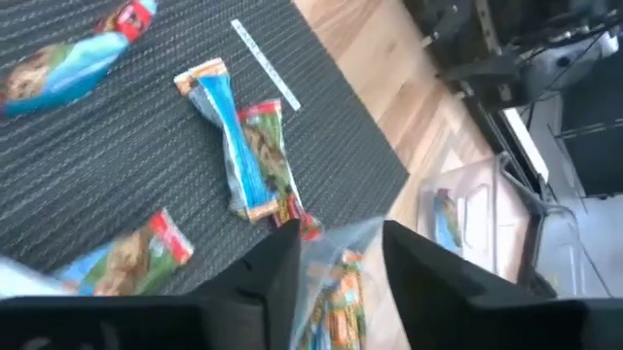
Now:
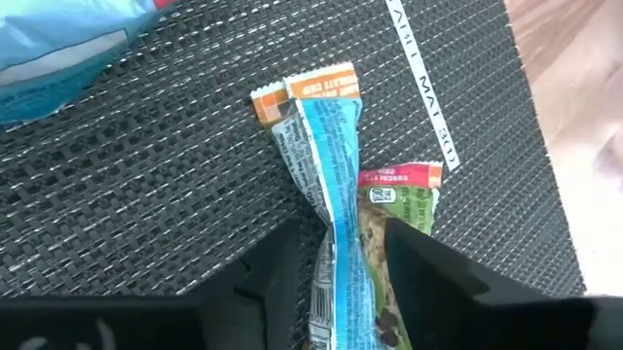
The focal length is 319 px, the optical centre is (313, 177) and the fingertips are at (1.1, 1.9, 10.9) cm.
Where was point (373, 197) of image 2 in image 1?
[248, 122]
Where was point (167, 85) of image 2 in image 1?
[132, 80]
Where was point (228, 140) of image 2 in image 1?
[166, 104]
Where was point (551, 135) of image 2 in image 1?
[358, 87]
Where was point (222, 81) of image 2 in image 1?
[158, 75]
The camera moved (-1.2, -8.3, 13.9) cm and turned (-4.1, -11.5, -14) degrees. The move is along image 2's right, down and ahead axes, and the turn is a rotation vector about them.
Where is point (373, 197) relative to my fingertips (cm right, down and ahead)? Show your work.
In image 1: (248, 122)
Lens distortion: small
With the camera's turn undone = (248, 122) rotated by (4.1, 11.5, 14) degrees = (330, 93)
Parallax in y = 93 - 197 = -104 px
Pixels from centre = 93 - 177 = -84 px
Depth = (focal length * move down - pixels from centre * move ahead) / parallax = (319 * (-8.3) - (-84) * 13.9) / (-104) = (-2647.7 - (-1167.6)) / (-104) = -1480.1 / (-104) = 14.2 cm
Right of the camera = (x - centre x) * depth / focal length = (373 - 313) * 14.2 / 319 = 2.7 cm
Down from the camera = (y - centre y) * depth / focal length = (197 - 177) * 14.2 / 319 = 0.9 cm
From the fingertips = (right, down, depth) - fingertips = (2.7, 0.9, 14.2) - (1.1, 1.9, 10.9) = (1.6, -1.0, 3.3) cm
Would closing now pinch that exact spot? no
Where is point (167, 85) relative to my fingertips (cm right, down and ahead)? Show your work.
In image 1: (132, 80)
Lens distortion: small
With the camera's turn undone = (132, 80) rotated by (4.1, 11.5, 14) degrees = (234, 32)
Parallax in x = 234 - 167 = 67 px
Pixels from centre = 234 - 313 = -79 px
Depth = (focal length * move right - pixels from centre * move ahead) / parallax = (319 * (-1.2) - (-79) * 13.9) / 67 = (-382.8 - (-1098.1)) / 67 = 715.3 / 67 = 10.7 cm
Right of the camera = (x - centre x) * depth / focal length = (167 - 313) * 10.7 / 319 = -4.9 cm
Down from the camera = (y - centre y) * depth / focal length = (85 - 177) * 10.7 / 319 = -3.1 cm
From the fingertips = (right, down, depth) - fingertips = (-4.9, -3.1, 10.7) - (1.1, 1.9, 10.9) = (-6.0, -5.0, -0.2) cm
Would closing now pinch that exact spot? no
